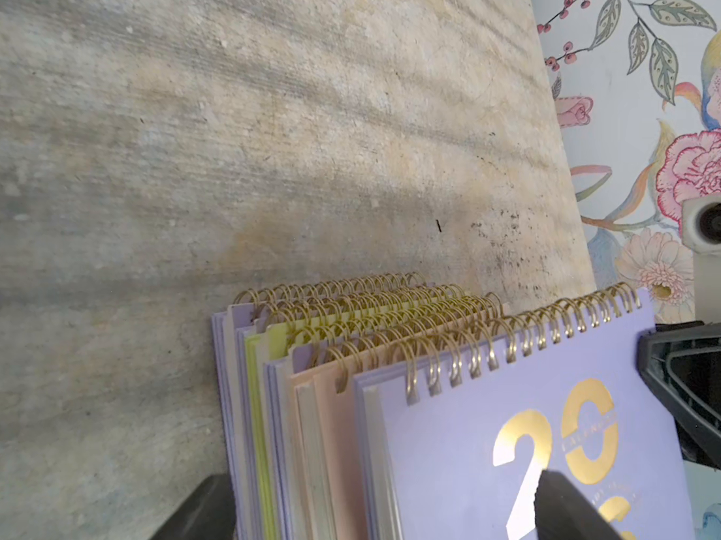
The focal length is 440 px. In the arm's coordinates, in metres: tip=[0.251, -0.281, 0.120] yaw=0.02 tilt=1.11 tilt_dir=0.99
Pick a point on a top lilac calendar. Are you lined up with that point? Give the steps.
Top lilac calendar: pixel (512, 411)
Spot straight below the gripper: (165, 470)
Offset right in the picture ≈ 0.070 m
Offset up in the picture ≈ 0.019 m
Picture right, in the arm's axes = (cos(yaw), sin(yaw)) = (cos(0.02), sin(0.02)) = (1.000, 0.020)
Picture up, in the arm's axes = (-sin(yaw), cos(yaw)) = (-0.020, 1.000)
Move = offset right * picture right + offset up * picture up = 0.070 * (1.000, 0.020) + 0.019 * (-0.020, 1.000) = (0.070, 0.020) m
New position = tip + move = (0.251, -0.281) + (0.070, 0.020) = (0.321, -0.261) m
Distance to move = sqrt(0.070^2 + 0.020^2) = 0.073 m
Lined up (within 0.02 m)? 0.073 >= 0.02, so no
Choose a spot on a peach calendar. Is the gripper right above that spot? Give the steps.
Peach calendar: pixel (336, 445)
Spot straight below the gripper: (165, 470)
Offset right in the picture ≈ 0.023 m
Offset up in the picture ≈ 0.009 m
Picture right, in the arm's axes = (cos(yaw), sin(yaw)) = (cos(0.02), sin(0.02)) = (1.000, 0.020)
Picture up, in the arm's axes = (-sin(yaw), cos(yaw)) = (-0.020, 1.000)
Move = offset right * picture right + offset up * picture up = 0.023 * (1.000, 0.020) + 0.009 * (-0.020, 1.000) = (0.023, 0.009) m
New position = tip + move = (0.251, -0.281) + (0.023, 0.009) = (0.274, -0.272) m
Distance to move = sqrt(0.023^2 + 0.009^2) = 0.025 m
Lined up (within 0.02 m)? 0.025 >= 0.02, so no
